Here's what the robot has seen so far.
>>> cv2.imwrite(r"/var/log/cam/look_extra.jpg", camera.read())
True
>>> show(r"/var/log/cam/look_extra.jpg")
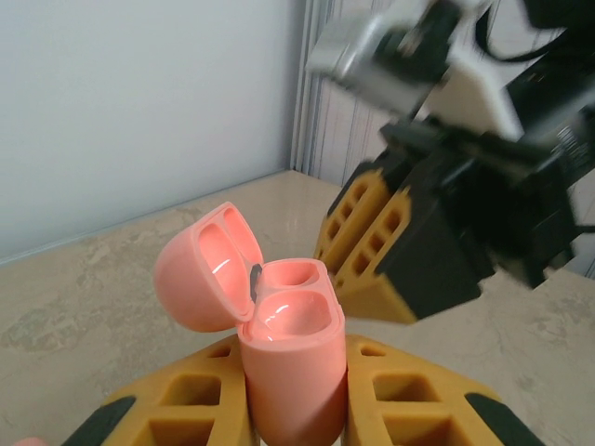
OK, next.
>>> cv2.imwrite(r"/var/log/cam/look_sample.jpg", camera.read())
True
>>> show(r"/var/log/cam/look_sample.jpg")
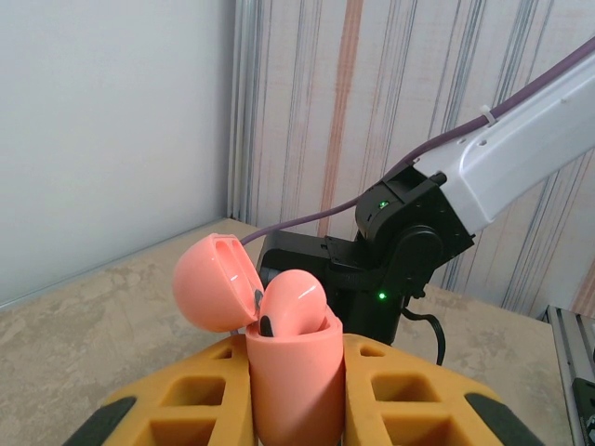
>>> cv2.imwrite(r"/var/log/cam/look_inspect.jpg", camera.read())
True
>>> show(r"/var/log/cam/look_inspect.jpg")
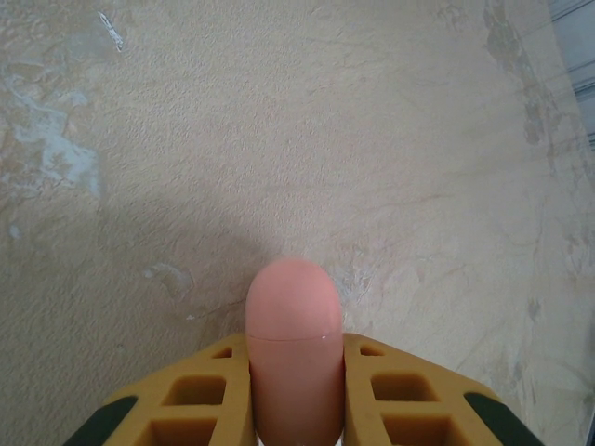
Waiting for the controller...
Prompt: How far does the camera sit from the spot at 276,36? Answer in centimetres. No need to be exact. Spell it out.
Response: Fifteen centimetres

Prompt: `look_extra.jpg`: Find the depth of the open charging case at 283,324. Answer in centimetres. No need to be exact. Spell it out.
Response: Seven centimetres

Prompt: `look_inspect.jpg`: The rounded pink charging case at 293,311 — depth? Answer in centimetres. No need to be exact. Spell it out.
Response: Seven centimetres

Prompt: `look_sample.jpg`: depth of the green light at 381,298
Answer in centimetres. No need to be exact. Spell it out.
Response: Twenty-eight centimetres

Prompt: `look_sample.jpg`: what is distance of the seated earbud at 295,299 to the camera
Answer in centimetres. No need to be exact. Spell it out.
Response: Eight centimetres

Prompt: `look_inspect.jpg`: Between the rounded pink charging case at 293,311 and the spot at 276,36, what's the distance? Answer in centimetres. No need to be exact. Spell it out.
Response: Thirteen centimetres

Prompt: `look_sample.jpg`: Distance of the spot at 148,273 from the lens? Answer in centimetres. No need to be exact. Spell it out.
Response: Sixty-four centimetres

